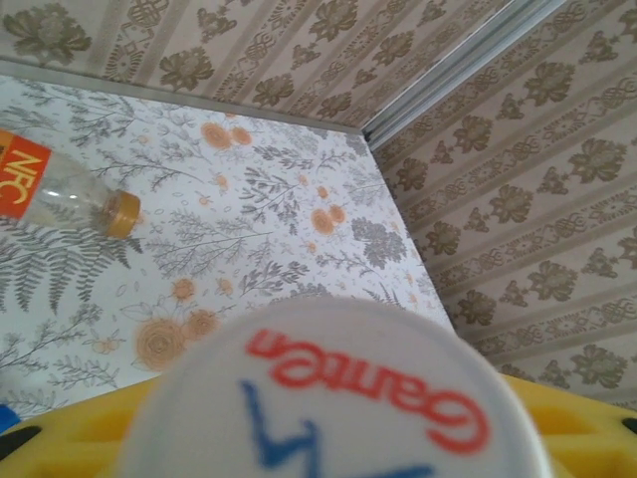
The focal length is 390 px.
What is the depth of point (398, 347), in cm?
6.5
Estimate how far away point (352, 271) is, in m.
0.547
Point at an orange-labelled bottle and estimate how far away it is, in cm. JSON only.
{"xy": [40, 184], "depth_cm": 26.5}
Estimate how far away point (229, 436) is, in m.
0.052
